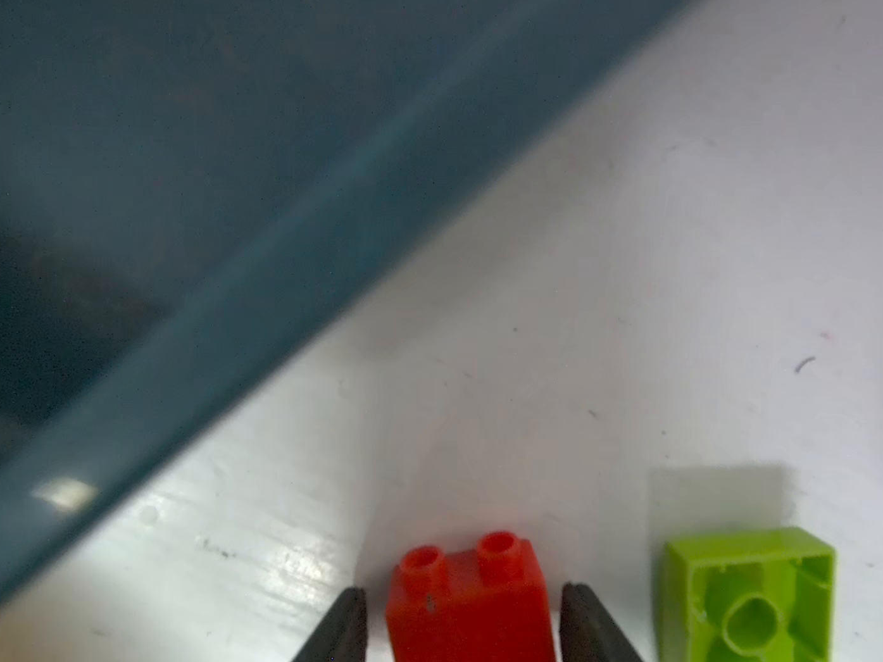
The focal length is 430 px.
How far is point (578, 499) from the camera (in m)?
0.097
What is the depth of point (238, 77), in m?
0.080
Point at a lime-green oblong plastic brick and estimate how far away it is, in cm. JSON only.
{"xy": [745, 599], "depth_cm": 8.9}
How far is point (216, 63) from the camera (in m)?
0.079
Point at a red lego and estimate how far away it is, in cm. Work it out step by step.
Position in the image: (471, 630)
Edges: (395, 661), (552, 639)
Size in the image = sqrt((552 - 395)^2 + (661 - 639)^2) = 159 px
Real size: about 3.1 cm
Depth = focal length * real size / size in the image = 430 * 3.1 / 159 = 8.4 cm
